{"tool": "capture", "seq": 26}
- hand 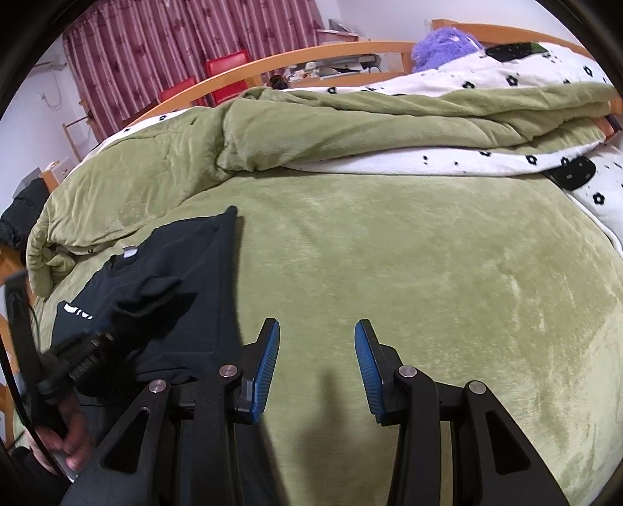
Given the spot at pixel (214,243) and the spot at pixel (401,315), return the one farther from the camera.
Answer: the spot at pixel (214,243)
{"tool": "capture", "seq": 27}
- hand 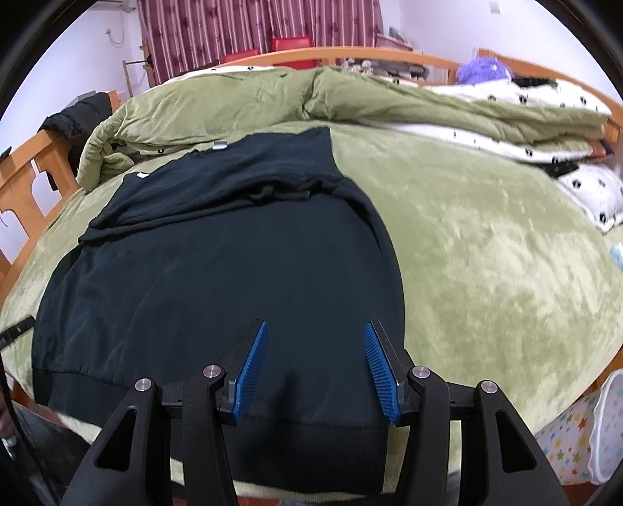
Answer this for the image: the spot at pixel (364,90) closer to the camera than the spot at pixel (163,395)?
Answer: no
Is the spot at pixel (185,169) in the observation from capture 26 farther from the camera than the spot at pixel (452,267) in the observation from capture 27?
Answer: yes
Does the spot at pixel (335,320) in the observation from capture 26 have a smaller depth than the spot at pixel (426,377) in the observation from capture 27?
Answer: no
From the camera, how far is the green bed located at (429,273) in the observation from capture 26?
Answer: 22.3 centimetres
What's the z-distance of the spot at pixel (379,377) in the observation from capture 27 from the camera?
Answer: 8.8 centimetres
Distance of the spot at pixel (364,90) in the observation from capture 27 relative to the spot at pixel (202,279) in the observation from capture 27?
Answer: 59.8 centimetres
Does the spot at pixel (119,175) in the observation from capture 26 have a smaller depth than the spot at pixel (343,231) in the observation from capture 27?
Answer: no
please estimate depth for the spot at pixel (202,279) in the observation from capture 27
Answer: 21.7 centimetres
